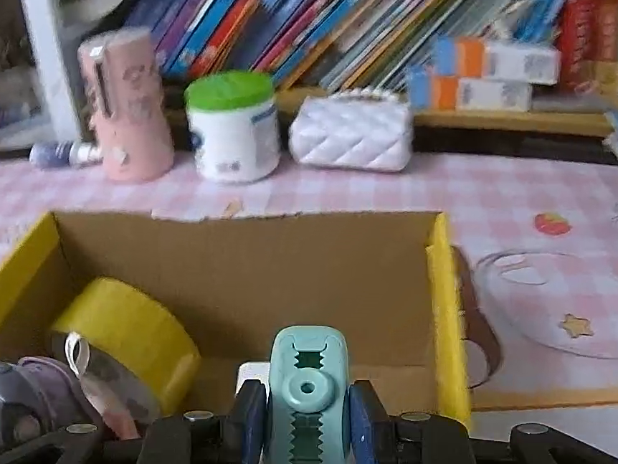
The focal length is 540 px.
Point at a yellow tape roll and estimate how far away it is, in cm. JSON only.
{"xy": [112, 315], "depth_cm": 27.1}
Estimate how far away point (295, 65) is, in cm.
62.8
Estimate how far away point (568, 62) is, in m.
0.561
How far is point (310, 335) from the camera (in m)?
0.149
